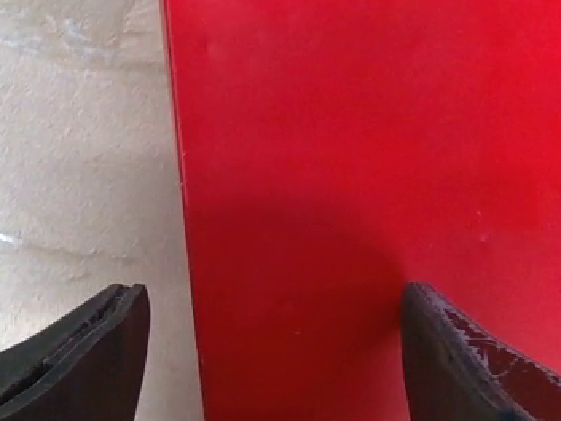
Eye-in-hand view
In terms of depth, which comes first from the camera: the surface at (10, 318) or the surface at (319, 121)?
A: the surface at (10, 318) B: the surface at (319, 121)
B
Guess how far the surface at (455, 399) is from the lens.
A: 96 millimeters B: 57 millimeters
A
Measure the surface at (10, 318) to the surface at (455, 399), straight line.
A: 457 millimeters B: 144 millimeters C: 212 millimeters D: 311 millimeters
B
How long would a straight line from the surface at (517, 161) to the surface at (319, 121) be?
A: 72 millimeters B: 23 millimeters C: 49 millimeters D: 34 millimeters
C
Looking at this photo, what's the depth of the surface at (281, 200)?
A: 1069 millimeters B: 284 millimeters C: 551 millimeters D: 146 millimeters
D
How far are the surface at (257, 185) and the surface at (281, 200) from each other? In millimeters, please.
6 millimeters
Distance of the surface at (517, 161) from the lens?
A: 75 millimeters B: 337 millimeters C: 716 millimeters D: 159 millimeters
D
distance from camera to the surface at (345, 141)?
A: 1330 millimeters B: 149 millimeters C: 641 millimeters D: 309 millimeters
B
